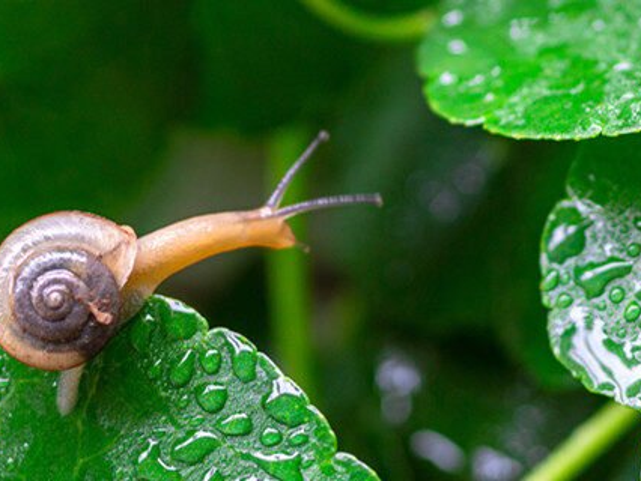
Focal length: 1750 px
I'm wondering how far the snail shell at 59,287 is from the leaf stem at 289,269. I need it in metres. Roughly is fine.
Roughly 0.05 m in a straight line.
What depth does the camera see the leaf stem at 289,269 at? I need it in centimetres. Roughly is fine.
18 cm.
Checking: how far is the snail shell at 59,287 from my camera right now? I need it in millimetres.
It's roughly 134 mm from the lens.
